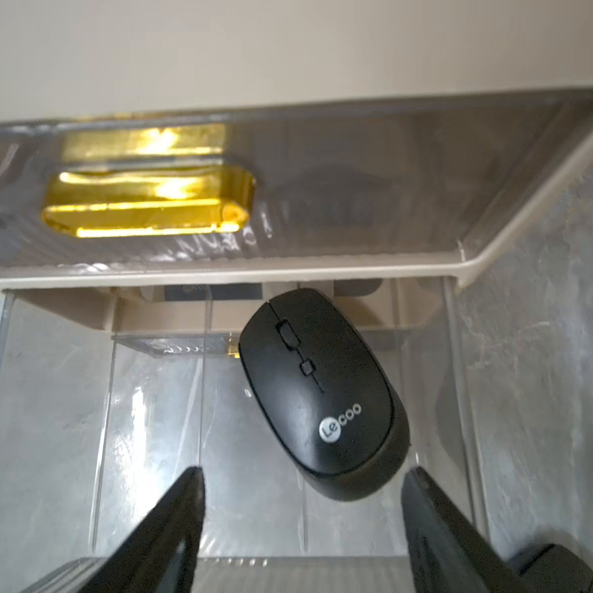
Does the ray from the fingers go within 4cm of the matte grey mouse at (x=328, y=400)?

yes

